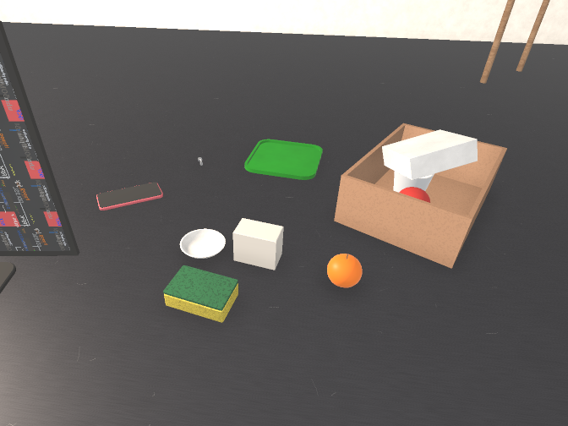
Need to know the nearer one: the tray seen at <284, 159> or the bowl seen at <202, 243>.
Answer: bowl
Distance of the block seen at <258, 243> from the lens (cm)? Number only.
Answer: 71.1
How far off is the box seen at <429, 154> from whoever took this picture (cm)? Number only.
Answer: 81.7
